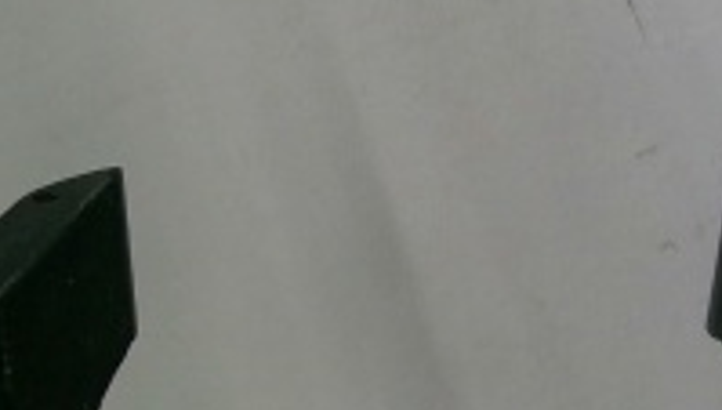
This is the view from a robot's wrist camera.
I need to know if the spot at (549, 302) is closer than 46 cm to the camera. -> yes
How far into the scene is the spot at (368, 234), counting from the camera? Round it. -> 22 cm or so.
Which object lies further away from the lens, the spot at (103, 364) or the spot at (292, 331)? -> The spot at (292, 331) sits farther back.
Can you tell how far the spot at (364, 386) is from the camera? Round it. -> The spot at (364, 386) sits about 22 cm away.
Work out how far the spot at (379, 81) is from the camera's viewpoint. Round it. -> Its depth is about 23 cm.
What's the length of the vector from the spot at (379, 81) to the spot at (292, 331)? Round it. -> I get 8 cm.
Depth estimate for the spot at (335, 255), please. Round it. -> 22 cm from the camera.
